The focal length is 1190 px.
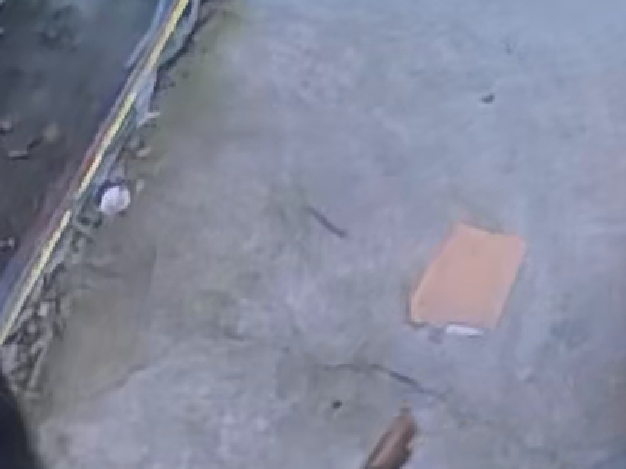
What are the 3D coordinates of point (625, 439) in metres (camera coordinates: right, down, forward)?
(0.304, 0.200, 1.136)

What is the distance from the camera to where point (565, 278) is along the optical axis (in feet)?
4.08

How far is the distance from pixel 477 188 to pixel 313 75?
0.27 m

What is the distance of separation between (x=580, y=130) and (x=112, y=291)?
1.859 feet

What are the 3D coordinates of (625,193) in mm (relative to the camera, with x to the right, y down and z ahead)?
(345, -46, 1296)

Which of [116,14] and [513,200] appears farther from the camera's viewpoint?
[116,14]

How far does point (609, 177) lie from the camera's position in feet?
4.35

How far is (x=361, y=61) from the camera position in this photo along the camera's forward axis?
1.50m

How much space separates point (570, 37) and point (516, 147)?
0.678ft

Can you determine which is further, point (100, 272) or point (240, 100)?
point (240, 100)

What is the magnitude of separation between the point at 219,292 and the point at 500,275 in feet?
1.00

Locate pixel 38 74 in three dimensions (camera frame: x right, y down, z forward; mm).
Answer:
(-344, -203, 1584)

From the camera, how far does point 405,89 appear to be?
1465mm

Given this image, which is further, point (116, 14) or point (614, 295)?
point (116, 14)

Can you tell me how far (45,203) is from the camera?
137.5 centimetres

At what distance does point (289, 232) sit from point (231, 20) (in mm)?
348

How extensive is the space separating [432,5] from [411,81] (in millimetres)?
137

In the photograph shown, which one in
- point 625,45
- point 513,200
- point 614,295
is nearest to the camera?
point 614,295

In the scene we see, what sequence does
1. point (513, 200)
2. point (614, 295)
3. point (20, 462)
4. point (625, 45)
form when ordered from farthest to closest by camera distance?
1. point (625, 45)
2. point (513, 200)
3. point (614, 295)
4. point (20, 462)

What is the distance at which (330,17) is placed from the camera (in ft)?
5.10

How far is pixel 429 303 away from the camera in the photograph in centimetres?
126.1

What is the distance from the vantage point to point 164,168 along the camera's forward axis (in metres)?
1.44

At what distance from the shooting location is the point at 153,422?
1.21 metres
